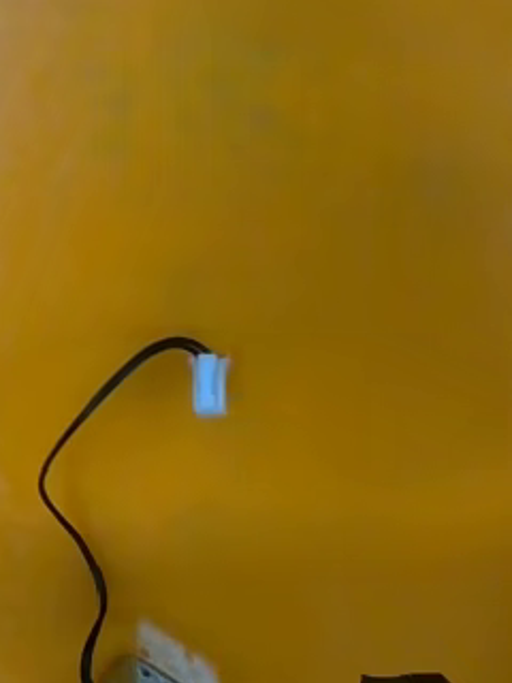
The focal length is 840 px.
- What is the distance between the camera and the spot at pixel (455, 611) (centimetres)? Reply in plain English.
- The spot at pixel (455, 611) sits 15cm from the camera.
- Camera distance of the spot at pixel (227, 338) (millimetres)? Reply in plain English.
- The spot at pixel (227, 338) has a depth from the camera of 126mm.
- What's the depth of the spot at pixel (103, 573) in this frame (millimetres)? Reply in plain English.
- The range from the camera to the spot at pixel (103, 573) is 134mm.
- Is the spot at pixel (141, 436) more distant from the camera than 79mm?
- Yes
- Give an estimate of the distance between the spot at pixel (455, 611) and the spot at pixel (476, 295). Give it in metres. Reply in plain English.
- As the crow flies, the spot at pixel (455, 611) to the spot at pixel (476, 295) is 0.06m.
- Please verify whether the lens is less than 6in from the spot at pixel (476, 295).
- Yes
